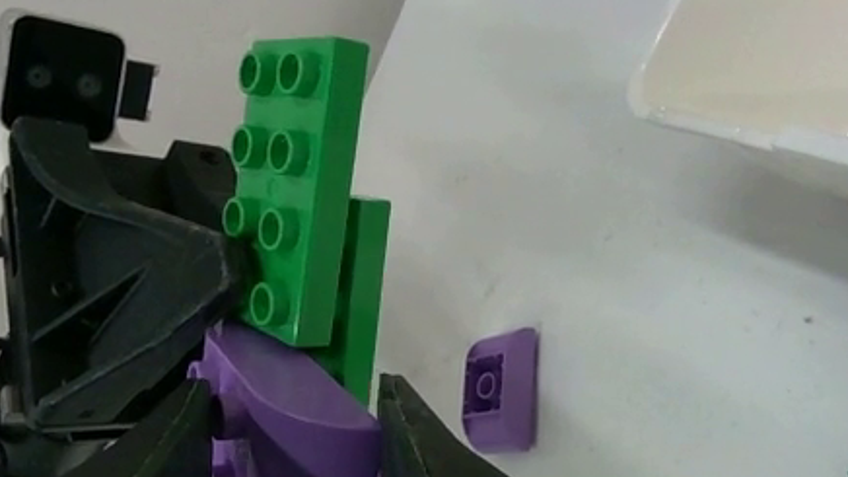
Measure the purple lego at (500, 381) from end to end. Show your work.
True size ≈ 5.9 cm
Opposite edges: (500, 335), (500, 452)
Apparent size = 452 − 335 = 117 px
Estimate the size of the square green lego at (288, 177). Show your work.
True size ≈ 6.2 cm
Opposite edges: (268, 333), (307, 40)
Apparent size = √((307 − 268)² + (333 − 40)²) = 296 px
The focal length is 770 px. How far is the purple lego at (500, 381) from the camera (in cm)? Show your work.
Depth = focal length × true size / apparent size = 770 × 5.9 / 117 = 38.8 cm
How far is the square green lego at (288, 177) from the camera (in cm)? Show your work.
Depth = focal length × true size / apparent size = 770 × 6.2 / 296 = 16.1 cm
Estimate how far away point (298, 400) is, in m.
0.142
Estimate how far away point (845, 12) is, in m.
0.261
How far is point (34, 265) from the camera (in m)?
0.224
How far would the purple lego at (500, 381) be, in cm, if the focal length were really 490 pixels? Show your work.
Depth = focal length × true size / apparent size = 490 × 5.9 / 117 = 24.7 cm
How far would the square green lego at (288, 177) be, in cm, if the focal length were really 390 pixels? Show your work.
Depth = focal length × true size / apparent size = 390 × 6.2 / 296 = 8.2 cm
